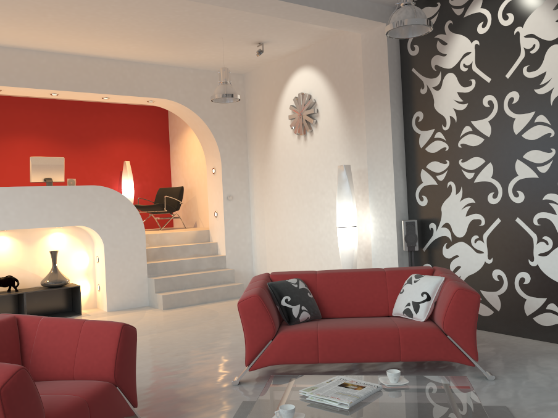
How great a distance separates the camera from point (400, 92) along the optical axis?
6.16 meters

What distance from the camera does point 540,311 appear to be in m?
4.97

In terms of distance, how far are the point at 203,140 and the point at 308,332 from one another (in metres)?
5.35

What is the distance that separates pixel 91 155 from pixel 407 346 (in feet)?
26.5

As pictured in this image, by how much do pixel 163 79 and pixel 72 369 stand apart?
5646mm

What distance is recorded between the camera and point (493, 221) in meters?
5.32

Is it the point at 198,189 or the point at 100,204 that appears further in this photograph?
the point at 198,189

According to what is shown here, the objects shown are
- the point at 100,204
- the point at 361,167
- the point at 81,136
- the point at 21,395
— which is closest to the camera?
the point at 21,395

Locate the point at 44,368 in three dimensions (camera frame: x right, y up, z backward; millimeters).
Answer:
(-1389, -949, -3244)

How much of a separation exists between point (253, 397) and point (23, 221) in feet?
14.7

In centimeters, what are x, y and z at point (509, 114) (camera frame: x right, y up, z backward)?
(215, 88, -513)

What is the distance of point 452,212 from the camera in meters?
5.70

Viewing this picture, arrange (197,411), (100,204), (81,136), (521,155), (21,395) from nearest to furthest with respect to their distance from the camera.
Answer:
(21,395) < (197,411) < (521,155) < (100,204) < (81,136)

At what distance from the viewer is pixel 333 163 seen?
7183 millimetres

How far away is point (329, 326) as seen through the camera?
4185 mm

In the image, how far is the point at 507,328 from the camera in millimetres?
5251

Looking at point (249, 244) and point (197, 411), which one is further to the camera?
point (249, 244)

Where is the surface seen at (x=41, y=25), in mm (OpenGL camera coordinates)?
(-2677, 2071, -6127)

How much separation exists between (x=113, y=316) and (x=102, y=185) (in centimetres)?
404

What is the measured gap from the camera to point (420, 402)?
281 cm

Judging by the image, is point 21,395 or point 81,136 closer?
point 21,395

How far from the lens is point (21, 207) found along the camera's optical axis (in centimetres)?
689

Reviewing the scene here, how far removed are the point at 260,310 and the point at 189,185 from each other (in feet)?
22.5
